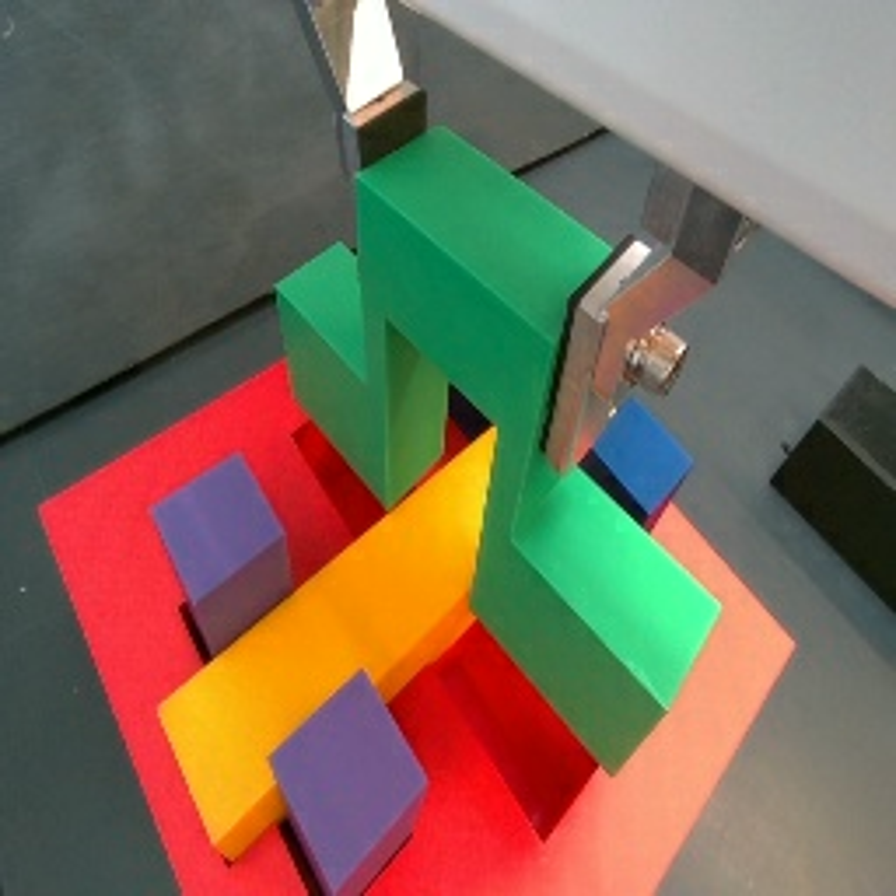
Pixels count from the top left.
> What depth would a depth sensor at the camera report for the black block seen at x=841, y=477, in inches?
12.4 in
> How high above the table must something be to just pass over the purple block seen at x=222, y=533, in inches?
4.2 in
